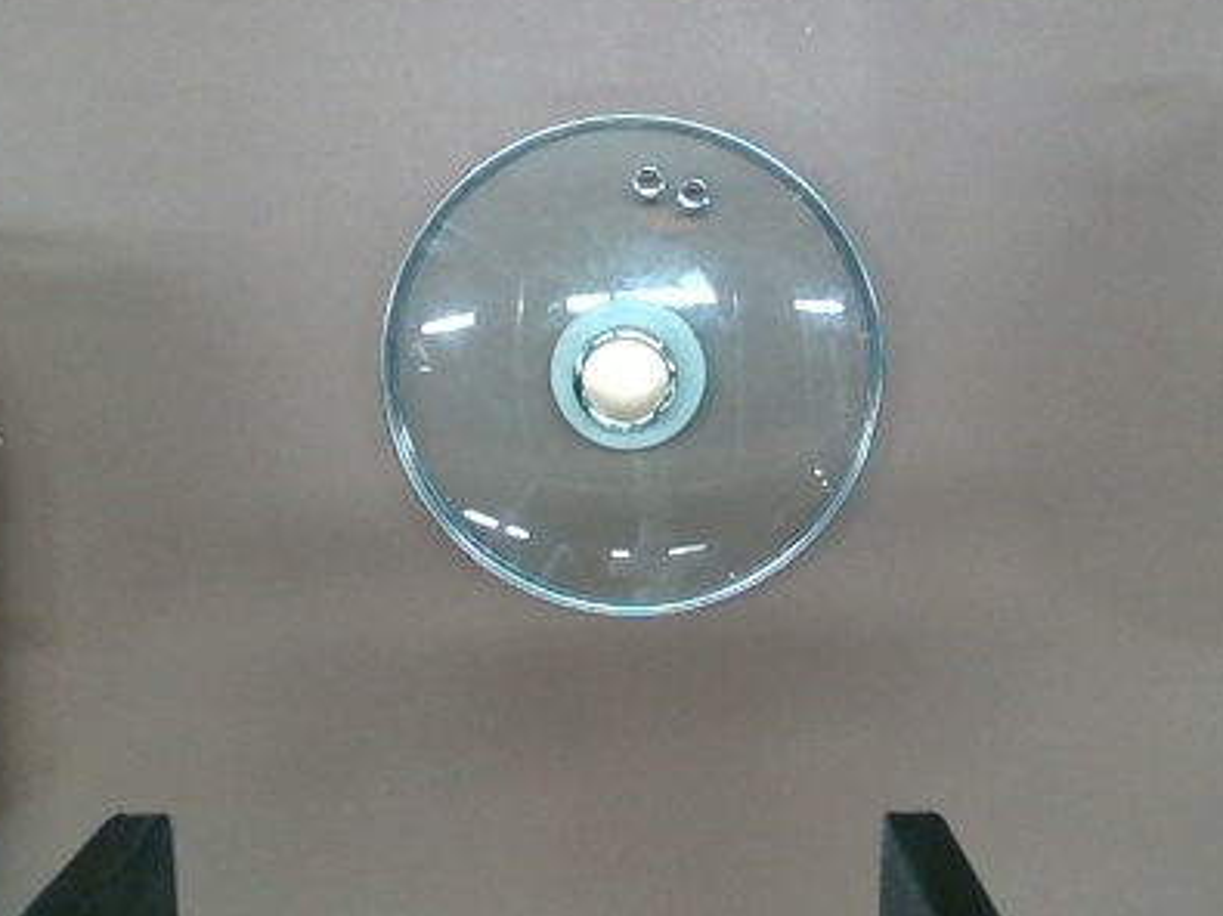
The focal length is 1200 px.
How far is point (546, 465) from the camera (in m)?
0.580
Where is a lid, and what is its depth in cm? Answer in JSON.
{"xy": [636, 320], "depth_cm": 53.8}
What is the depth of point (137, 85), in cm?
56.9
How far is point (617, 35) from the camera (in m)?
0.557
